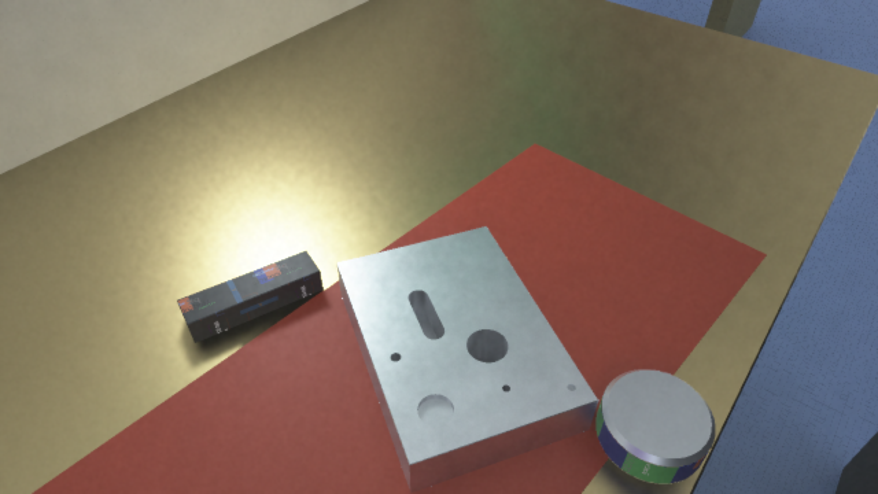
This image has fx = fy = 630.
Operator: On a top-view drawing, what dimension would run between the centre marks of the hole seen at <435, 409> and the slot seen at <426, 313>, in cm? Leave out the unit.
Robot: 9.4
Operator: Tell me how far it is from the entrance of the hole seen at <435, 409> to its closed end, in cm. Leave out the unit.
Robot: 0.6
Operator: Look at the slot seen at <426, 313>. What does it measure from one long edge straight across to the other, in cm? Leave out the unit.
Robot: 1.8
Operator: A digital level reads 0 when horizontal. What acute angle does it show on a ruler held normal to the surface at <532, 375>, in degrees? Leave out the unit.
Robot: 90
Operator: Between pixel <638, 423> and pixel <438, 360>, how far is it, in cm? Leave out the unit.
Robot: 16.0
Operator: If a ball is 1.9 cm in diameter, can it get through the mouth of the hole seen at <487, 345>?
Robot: Yes
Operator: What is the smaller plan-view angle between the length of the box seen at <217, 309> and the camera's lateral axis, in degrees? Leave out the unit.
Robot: 32
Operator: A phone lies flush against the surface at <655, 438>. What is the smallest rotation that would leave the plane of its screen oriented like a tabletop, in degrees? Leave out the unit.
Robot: 0
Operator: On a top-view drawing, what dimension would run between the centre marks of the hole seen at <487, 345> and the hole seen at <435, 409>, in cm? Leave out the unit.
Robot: 7.4
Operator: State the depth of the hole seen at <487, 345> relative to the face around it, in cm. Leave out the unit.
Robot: 4.0
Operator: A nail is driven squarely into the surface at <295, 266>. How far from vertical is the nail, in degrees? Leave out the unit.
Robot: 0
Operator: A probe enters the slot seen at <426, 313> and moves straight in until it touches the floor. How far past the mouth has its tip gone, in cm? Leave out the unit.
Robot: 3.2
